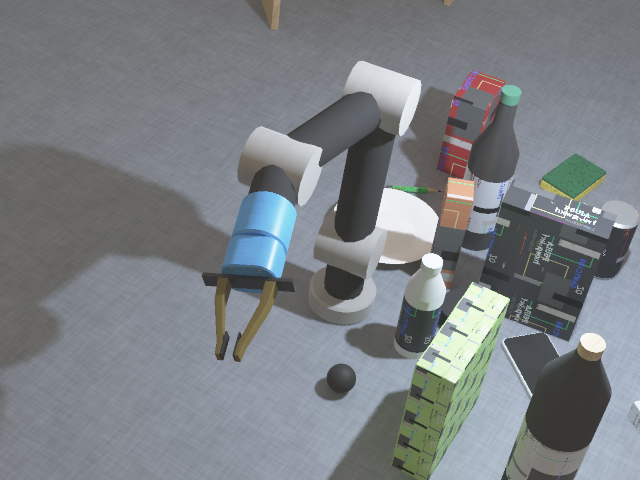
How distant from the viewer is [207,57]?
7.117 ft

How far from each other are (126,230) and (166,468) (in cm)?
46.6

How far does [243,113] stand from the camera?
205.2 centimetres

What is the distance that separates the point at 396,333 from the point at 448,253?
0.526 feet

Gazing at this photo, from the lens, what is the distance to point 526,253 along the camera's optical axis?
164.1 cm

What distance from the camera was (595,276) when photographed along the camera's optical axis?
5.978 ft

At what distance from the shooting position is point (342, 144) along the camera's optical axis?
4.715 feet

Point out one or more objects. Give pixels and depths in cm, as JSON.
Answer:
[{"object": "bottle", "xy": [492, 170], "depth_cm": 172.6}, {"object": "sponge", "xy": [573, 178], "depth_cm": 197.2}]

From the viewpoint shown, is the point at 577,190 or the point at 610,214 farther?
the point at 577,190

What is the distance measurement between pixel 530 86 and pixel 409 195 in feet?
1.547

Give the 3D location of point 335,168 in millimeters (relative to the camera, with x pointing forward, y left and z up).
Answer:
(1964, -28, 127)

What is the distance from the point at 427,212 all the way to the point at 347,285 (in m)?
0.279

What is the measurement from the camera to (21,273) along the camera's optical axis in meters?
1.705

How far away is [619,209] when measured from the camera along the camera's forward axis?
177.0 cm

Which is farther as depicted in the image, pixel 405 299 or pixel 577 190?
pixel 577 190

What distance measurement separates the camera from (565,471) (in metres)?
1.401

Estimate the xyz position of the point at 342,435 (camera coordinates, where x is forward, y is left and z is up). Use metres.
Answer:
(1.545, -0.031, -0.273)

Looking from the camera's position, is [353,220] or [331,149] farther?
[353,220]
